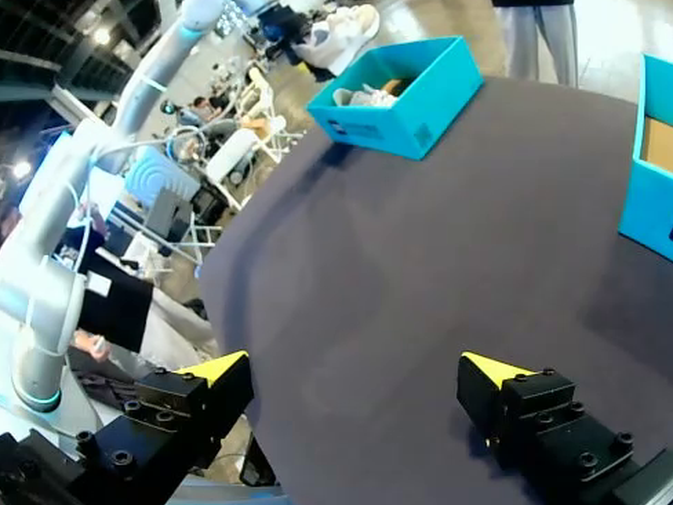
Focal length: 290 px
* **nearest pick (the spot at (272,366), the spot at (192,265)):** the spot at (272,366)
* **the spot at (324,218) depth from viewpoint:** 26.3 in
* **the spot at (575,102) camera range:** 14.8 in
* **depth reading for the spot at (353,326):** 18.6 in
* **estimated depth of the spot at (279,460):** 16.4 in
